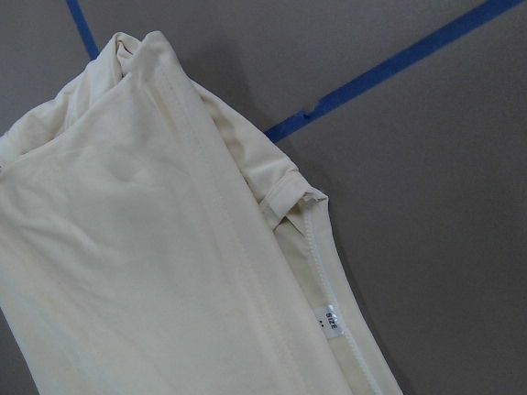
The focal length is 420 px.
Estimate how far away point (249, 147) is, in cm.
27.3
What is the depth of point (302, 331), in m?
0.261
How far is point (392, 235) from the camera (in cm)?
25.0
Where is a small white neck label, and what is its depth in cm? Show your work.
Pixel: (324, 313)
Opposite edges: (322, 307), (334, 337)
Size in the image = √((334 − 322)² + (337 − 307)²) = 32 px
Physical size ≈ 1.9 cm
Depth = focal length × physical size / size in the image = 420 × 1.9 / 32 = 24.9 cm
